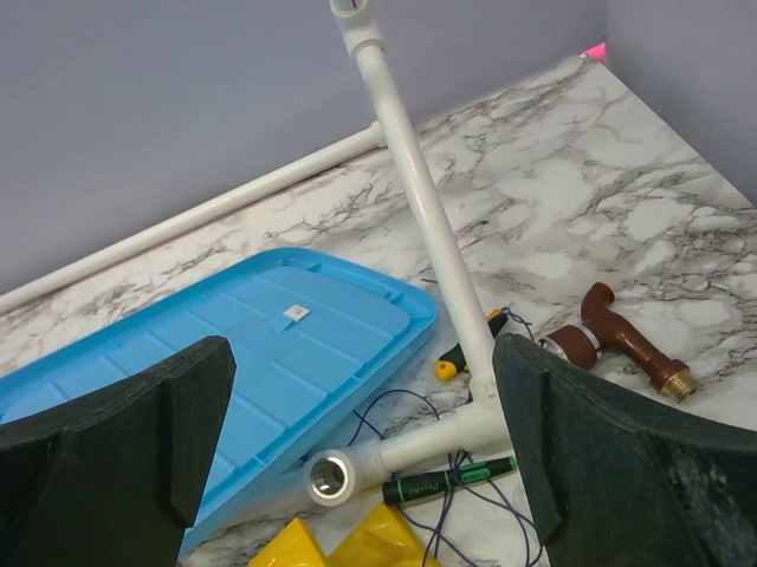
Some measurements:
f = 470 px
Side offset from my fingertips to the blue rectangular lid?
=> 0.047 m left
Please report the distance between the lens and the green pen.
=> about 0.337 m
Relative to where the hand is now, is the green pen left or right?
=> right
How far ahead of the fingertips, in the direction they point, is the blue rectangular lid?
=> about 0.157 m
